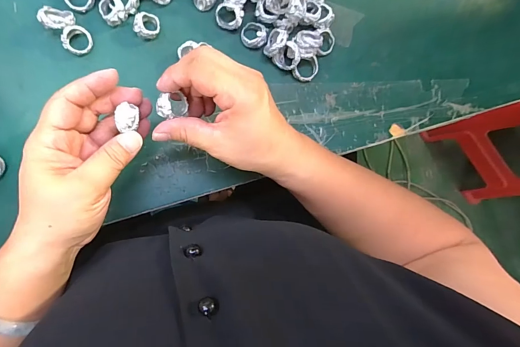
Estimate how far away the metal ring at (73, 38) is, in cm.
29.6
